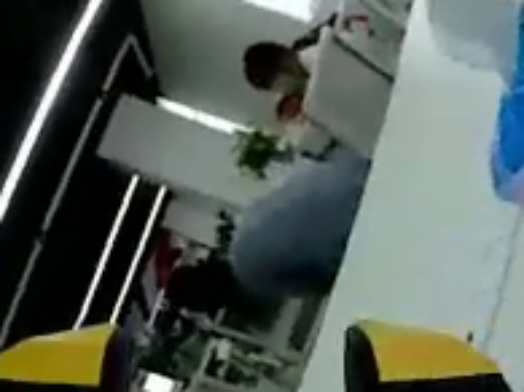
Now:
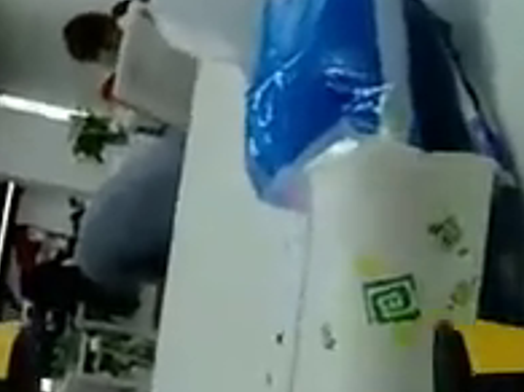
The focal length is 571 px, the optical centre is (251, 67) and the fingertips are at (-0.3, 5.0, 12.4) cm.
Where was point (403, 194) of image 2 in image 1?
out of view
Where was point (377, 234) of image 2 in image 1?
out of view
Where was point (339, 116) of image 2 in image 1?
out of view
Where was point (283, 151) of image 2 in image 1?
out of view
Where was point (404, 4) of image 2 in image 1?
out of view
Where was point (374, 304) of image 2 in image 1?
out of view
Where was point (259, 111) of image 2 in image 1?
[512, 112]
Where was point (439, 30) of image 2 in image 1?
out of view
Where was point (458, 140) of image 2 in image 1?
out of view
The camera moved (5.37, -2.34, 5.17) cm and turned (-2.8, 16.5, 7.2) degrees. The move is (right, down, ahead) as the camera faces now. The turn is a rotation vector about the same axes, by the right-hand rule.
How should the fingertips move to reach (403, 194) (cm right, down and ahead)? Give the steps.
In image 1: out of view, so can't triangulate
Estimated depth ≈ 17.4 cm
Right of the camera ≈ 4.8 cm
Down from the camera ≈ 4.0 cm
Offset = (right, down, depth) − fingertips = (4.8, 4.0, 17.4) − (-0.3, 5.0, 12.4) = (5.1, -1.0, 5.0) cm
Between the fingers? no
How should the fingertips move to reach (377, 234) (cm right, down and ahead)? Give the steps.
In image 1: out of view, so can't triangulate
Estimated depth ≈ 17.5 cm
Right of the camera ≈ 4.1 cm
Down from the camera ≈ 5.4 cm
Offset = (right, down, depth) − fingertips = (4.1, 5.4, 17.5) − (-0.3, 5.0, 12.4) = (4.4, 0.4, 5.1) cm
Between the fingers? no
